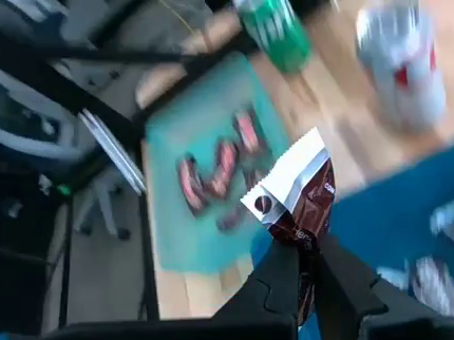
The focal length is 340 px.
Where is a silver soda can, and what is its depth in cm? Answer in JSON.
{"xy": [395, 38], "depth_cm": 27.9}
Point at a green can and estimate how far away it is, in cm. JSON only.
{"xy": [270, 21], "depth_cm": 42.5}
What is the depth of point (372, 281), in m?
0.073
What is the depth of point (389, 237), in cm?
33.7
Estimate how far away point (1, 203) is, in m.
2.051
